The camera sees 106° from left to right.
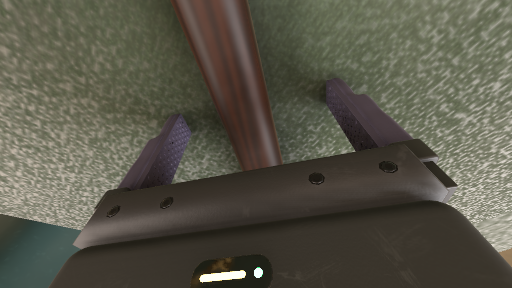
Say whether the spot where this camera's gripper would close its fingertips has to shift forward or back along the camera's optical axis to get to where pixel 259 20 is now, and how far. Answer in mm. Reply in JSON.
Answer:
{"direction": "back", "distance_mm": 37}

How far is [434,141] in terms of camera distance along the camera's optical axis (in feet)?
0.573

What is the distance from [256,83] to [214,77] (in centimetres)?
2.2

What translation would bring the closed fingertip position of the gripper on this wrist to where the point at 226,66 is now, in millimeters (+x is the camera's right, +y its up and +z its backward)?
(-12, 11, 54)

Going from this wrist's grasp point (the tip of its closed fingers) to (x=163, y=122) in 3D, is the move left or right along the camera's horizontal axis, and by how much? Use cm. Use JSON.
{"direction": "left", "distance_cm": 7.2}

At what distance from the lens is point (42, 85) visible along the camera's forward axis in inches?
5.34

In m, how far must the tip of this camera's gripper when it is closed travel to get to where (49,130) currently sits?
0.169

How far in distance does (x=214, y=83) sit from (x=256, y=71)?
0.91 inches

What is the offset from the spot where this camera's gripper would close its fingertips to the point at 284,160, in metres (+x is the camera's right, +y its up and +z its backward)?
(0.030, -0.043, -0.036)

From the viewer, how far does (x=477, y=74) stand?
136mm

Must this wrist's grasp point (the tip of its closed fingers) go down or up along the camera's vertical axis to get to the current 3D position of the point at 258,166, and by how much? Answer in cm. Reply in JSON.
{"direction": "down", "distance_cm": 4.4}

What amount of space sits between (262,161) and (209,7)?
3.70 inches

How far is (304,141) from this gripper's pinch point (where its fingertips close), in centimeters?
5.6

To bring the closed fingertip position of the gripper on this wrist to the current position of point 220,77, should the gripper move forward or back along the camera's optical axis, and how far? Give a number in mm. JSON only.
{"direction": "back", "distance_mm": 50}

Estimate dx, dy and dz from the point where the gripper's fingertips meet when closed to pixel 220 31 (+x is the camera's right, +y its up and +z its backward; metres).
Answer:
(-0.014, 0.023, 0.063)

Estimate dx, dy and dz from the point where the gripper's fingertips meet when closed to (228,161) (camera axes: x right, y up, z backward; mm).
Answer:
(-24, -44, -36)

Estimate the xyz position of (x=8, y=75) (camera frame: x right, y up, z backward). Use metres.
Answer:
(-0.167, 0.046, -0.131)

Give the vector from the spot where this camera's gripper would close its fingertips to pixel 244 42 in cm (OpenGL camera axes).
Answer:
(-0.3, 2.1, 5.8)

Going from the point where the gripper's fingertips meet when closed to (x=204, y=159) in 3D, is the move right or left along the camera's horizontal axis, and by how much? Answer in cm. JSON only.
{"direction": "left", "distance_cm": 4.7}

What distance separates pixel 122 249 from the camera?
0.056 metres
